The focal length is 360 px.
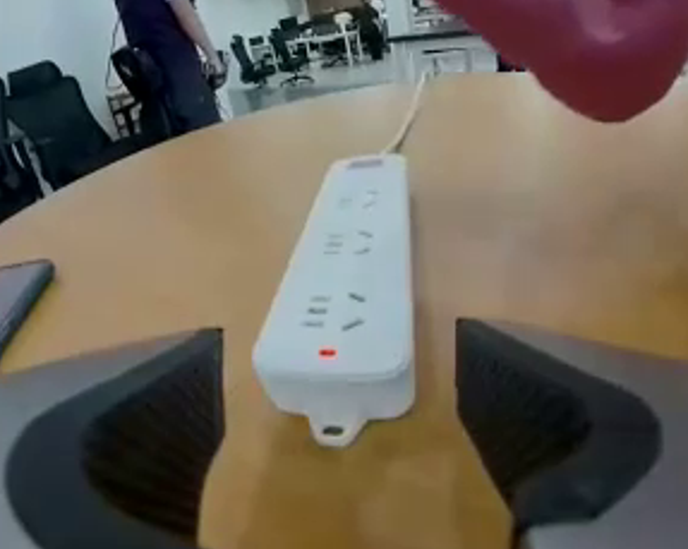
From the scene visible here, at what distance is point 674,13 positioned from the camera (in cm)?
7.4

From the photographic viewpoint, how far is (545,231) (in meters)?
0.202

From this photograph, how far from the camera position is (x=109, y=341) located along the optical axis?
194mm

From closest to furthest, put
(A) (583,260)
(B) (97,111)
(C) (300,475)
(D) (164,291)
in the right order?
(C) (300,475) → (A) (583,260) → (D) (164,291) → (B) (97,111)

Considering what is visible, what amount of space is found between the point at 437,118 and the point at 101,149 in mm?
2145

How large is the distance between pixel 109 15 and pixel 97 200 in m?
2.600

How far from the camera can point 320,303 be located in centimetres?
14.0

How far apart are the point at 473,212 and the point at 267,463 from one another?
0.187m

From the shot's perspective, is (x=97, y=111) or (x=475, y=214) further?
(x=97, y=111)

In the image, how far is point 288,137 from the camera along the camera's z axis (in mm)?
440

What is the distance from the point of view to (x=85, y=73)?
184.0 centimetres

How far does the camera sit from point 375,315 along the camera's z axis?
0.132m

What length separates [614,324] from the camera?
0.144 m

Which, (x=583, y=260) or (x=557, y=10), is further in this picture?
(x=583, y=260)

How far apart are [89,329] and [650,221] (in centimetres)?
34.3

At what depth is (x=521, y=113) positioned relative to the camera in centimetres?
36.1

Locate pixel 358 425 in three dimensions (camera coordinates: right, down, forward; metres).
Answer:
(0.005, 0.054, 0.134)

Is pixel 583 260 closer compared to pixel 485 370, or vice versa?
pixel 485 370

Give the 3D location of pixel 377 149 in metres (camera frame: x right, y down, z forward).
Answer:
(0.034, -0.123, 0.348)

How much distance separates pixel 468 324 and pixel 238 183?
11.81 inches

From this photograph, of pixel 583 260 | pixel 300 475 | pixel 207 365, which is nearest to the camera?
pixel 207 365

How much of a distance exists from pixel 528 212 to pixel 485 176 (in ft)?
0.196

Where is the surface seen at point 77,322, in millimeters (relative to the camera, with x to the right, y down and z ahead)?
(-166, 40, 210)
